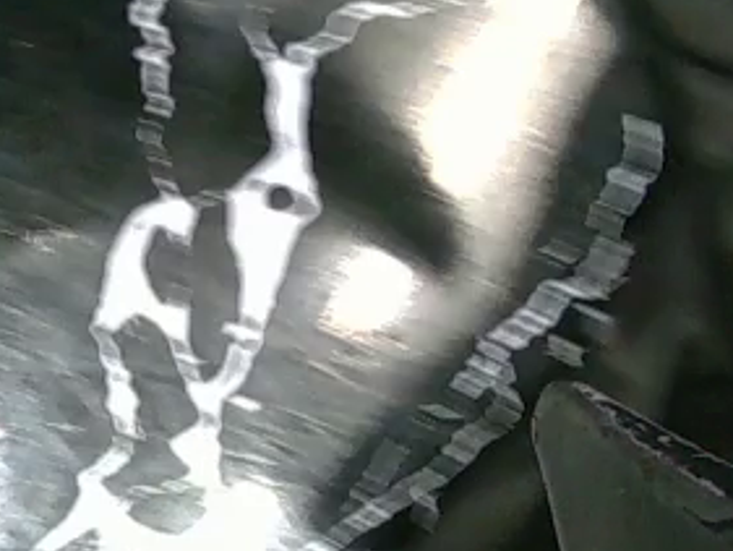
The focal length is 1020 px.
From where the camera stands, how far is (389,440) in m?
0.179

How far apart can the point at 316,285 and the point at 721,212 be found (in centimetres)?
5.9

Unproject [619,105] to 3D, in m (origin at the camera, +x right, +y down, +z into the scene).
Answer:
(0.037, -0.025, 0.155)

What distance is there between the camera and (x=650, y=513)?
0.113m

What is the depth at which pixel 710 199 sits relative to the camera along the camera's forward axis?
15.0cm

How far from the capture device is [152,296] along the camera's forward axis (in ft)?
0.486

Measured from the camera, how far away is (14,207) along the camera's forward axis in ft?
0.439

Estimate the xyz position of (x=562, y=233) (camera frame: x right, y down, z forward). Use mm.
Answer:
(31, -7, 165)

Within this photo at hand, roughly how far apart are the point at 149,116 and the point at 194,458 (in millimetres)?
63

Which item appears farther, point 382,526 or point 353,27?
point 382,526

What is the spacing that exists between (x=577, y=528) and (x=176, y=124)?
76 mm

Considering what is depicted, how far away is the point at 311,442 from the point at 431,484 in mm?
28

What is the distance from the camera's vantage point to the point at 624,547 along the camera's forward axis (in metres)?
0.121

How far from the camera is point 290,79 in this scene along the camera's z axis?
0.447 ft

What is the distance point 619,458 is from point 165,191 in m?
0.068

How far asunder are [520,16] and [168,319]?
0.067m

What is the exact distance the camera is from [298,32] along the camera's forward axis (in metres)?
0.133

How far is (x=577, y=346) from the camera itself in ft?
0.589

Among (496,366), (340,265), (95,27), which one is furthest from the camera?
(496,366)

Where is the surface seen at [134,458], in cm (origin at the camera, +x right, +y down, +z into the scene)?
(-3.8, 3.0, 16.4)

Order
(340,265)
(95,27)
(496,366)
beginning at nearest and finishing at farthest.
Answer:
(95,27) < (340,265) < (496,366)

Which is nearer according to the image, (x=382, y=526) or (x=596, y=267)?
(x=596, y=267)

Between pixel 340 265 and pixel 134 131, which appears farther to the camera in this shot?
pixel 340 265
